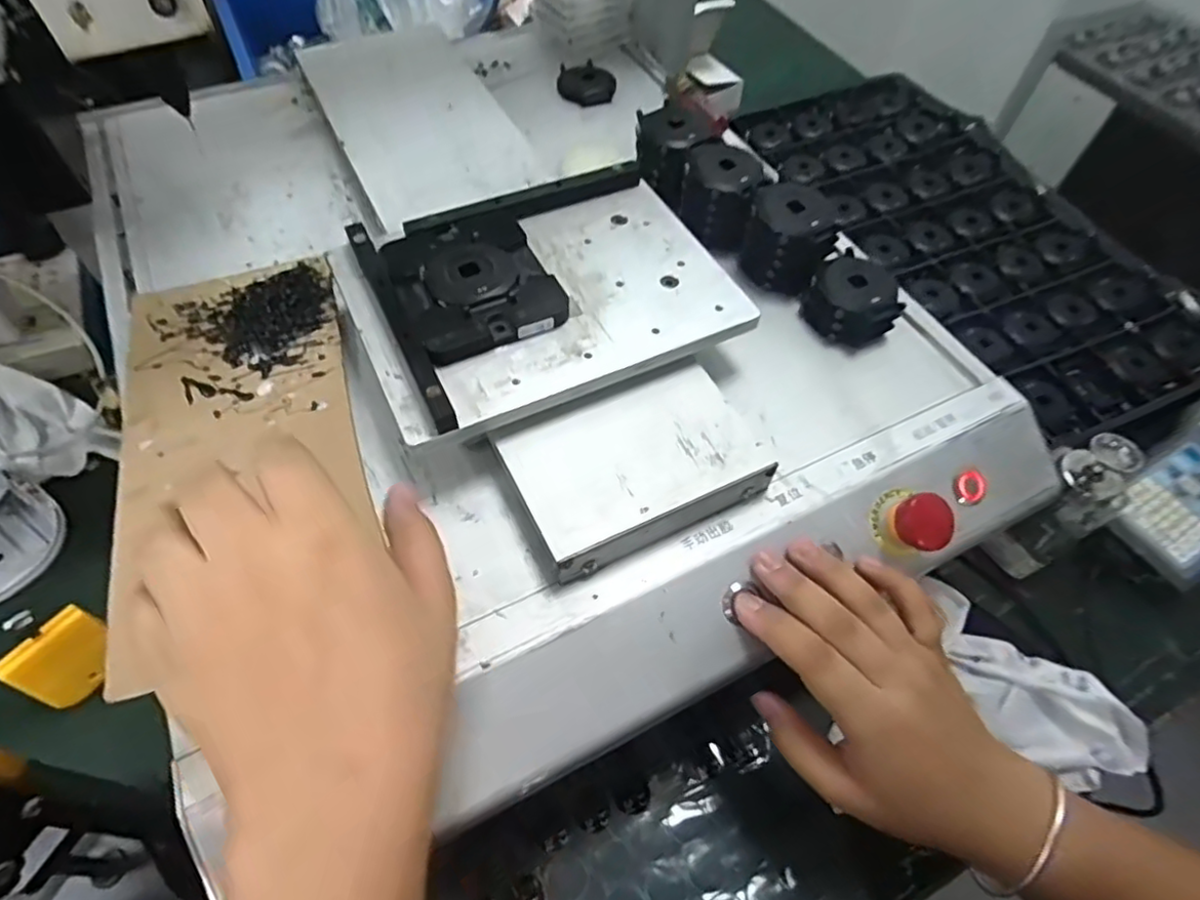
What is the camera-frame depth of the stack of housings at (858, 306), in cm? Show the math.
Edges: (812, 281), (893, 325)
Actual size across the view ≈ 5.7 cm
Size in the image = √((893 - 812)² + (325 - 281)²) = 92 px
Focal length ≈ 650 px
Distance from the camera = focal length · actual size / size in the image = 650 · 5.7 / 92 = 40.3 cm
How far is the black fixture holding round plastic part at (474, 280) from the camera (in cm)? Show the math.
Edges: (412, 330), (558, 281)
Actual size across the view ≈ 8.3 cm
Size in the image = √((558 - 412)² + (330 - 281)²) = 154 px
Distance from the camera = focal length · actual size / size in the image = 650 · 8.3 / 154 = 35.0 cm
